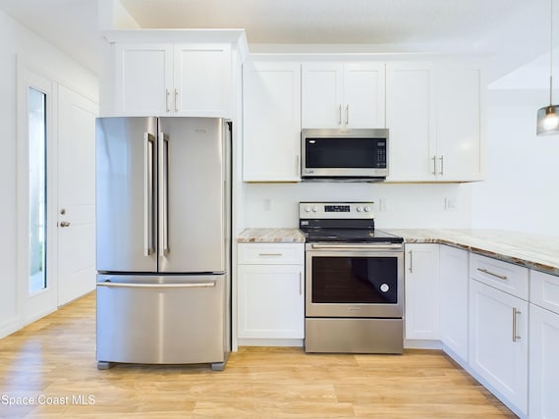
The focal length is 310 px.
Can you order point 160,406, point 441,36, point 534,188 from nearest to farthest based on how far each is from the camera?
point 160,406
point 441,36
point 534,188

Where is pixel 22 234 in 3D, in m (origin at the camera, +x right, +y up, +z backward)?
(-2.32, -0.22, -2.77)

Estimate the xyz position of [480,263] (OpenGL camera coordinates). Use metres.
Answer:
(1.21, -0.33, -1.88)

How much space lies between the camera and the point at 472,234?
2617 millimetres

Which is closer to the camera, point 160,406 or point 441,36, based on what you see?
point 160,406

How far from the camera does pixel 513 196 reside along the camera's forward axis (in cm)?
437

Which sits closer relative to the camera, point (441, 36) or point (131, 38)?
point (131, 38)

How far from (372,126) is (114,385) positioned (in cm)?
272

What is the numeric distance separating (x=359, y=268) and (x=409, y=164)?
3.52ft

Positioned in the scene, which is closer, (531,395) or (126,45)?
(531,395)

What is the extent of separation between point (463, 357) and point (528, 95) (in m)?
3.74

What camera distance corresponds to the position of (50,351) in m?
2.36

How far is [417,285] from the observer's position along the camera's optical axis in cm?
238

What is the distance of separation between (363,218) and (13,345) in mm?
3137

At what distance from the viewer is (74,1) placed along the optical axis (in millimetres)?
2469

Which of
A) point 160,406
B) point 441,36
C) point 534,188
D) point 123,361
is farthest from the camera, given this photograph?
point 534,188

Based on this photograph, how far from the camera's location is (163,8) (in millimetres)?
2497

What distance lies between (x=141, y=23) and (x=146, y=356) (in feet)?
8.95

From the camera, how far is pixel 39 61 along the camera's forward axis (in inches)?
119

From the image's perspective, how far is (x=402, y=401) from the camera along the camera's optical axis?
181cm

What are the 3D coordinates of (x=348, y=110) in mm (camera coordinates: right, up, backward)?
(594, 860, -2697)

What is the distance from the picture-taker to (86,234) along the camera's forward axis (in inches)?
146

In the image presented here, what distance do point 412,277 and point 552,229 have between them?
3.52 meters
